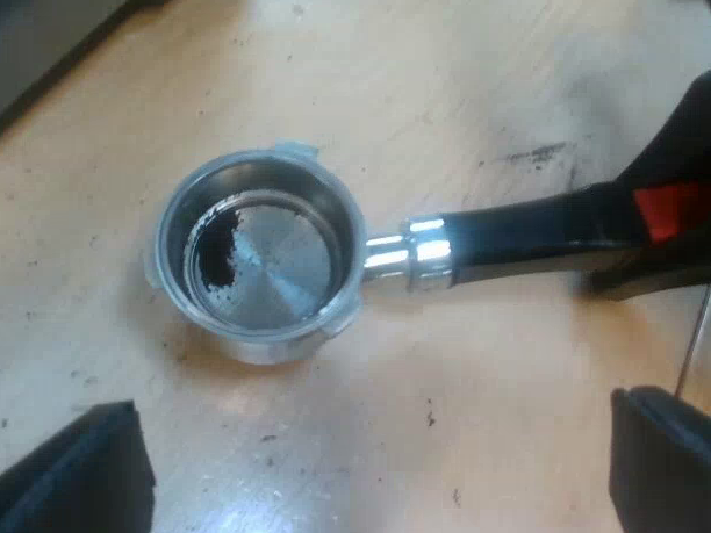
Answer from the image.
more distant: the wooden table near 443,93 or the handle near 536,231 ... the wooden table
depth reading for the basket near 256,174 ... 22.1 centimeters
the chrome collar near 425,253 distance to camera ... 23.6 centimeters
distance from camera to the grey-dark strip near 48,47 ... 22.6 centimeters
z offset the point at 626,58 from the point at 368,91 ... 5.7 centimeters
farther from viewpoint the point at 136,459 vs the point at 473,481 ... the point at 473,481
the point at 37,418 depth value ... 20.4 centimeters
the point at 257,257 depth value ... 22.7 centimeters
